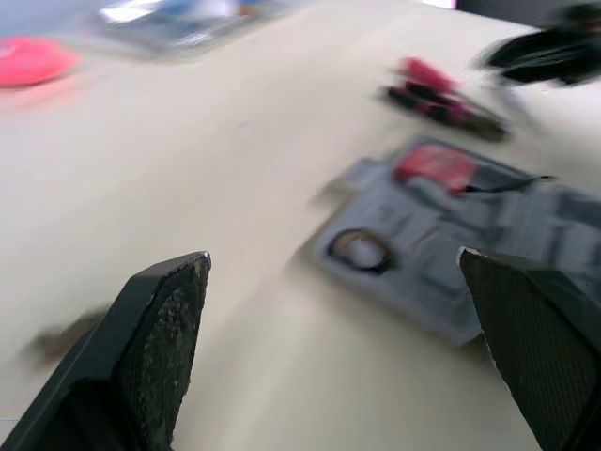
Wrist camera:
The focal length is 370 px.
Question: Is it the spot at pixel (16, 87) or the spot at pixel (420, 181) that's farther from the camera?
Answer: the spot at pixel (16, 87)

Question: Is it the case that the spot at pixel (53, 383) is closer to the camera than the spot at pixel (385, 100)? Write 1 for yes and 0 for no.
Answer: 1

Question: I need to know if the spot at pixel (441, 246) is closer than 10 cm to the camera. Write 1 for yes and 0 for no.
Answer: 0

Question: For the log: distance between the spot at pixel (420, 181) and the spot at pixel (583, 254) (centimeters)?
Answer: roughly 13 cm

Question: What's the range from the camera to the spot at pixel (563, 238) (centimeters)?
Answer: roughly 27 cm

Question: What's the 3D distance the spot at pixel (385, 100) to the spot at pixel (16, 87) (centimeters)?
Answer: roughly 42 cm

